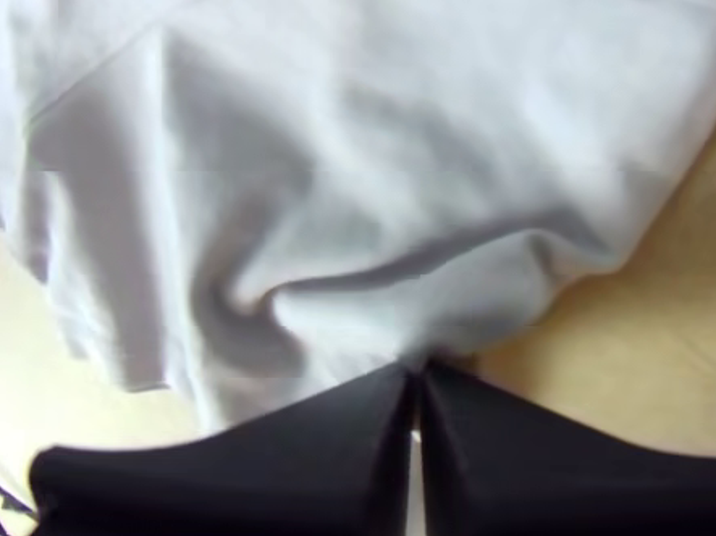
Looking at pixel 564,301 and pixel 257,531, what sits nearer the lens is pixel 257,531.
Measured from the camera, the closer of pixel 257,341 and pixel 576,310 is pixel 576,310.
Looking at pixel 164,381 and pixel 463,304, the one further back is pixel 164,381.
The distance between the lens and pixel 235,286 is 134 millimetres.
